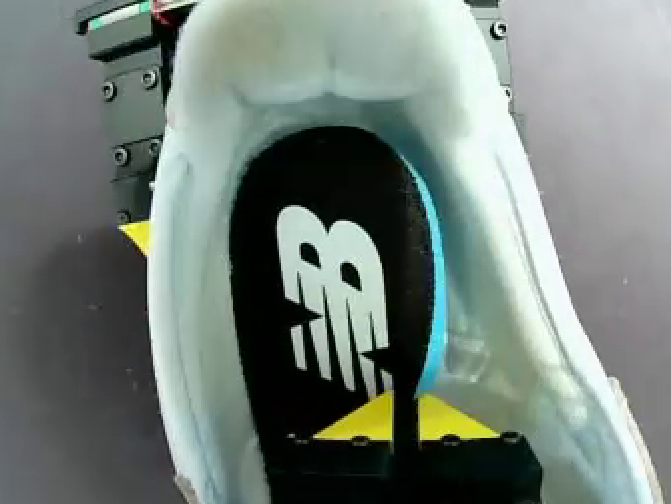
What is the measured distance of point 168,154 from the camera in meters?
0.069

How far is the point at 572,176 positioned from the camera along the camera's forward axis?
0.165m

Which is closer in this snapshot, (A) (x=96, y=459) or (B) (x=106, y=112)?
(B) (x=106, y=112)

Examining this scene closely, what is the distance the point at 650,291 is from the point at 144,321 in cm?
22.7

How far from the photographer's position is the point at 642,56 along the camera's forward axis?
0.572 feet

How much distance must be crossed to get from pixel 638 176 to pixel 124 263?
0.238 metres

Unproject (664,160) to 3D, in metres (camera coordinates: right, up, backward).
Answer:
(0.171, 0.048, -0.169)

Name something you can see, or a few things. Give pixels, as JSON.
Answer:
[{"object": "black insole", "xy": [343, 246]}]

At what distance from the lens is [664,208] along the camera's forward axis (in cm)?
16.6

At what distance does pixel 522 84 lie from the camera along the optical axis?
0.169 meters

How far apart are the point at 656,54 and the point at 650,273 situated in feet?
0.445

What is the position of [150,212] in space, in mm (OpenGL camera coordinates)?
(-53, 11, -112)

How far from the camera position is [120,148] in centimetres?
10.9

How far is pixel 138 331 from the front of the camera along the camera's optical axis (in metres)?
0.153

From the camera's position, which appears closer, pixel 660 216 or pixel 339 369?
pixel 339 369

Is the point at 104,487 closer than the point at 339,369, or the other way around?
the point at 339,369

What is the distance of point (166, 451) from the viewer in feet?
0.488

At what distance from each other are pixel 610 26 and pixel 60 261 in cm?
30.2
